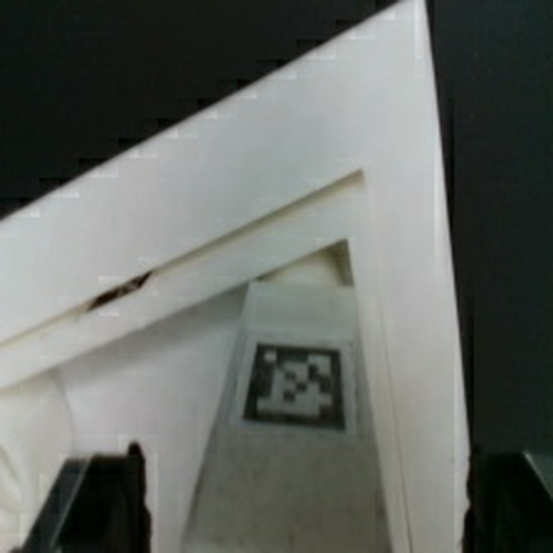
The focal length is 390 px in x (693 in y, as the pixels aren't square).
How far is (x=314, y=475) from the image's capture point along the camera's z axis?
67 millimetres

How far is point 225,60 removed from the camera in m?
0.13

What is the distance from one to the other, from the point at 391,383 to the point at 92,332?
0.299ft

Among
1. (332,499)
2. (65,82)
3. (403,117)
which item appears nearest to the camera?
(332,499)

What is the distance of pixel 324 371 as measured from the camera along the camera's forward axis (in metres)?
0.09

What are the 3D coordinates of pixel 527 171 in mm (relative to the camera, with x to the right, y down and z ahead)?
(80, -18, 127)

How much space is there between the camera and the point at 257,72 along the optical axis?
0.13 m

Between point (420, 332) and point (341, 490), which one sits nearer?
point (341, 490)

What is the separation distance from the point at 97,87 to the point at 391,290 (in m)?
0.10

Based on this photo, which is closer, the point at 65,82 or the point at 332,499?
the point at 332,499

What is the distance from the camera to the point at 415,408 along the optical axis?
0.12 m

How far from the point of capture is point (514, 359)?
13.9 centimetres

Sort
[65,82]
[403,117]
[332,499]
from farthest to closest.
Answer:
[65,82] > [403,117] > [332,499]

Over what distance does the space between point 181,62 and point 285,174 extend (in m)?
0.05

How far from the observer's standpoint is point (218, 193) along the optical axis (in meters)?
0.11

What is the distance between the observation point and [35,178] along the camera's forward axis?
14.2 centimetres

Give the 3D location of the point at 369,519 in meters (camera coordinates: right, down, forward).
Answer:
(0.014, 0.022, 0.061)

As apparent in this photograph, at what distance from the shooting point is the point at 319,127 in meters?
0.10

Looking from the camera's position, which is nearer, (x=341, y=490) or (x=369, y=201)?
(x=341, y=490)

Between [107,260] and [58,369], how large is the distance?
0.06m

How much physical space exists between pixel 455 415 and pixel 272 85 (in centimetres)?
7.7

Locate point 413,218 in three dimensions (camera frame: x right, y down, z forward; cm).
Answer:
(3.7, -0.8, 10.7)

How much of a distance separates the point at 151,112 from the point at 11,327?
0.06 metres
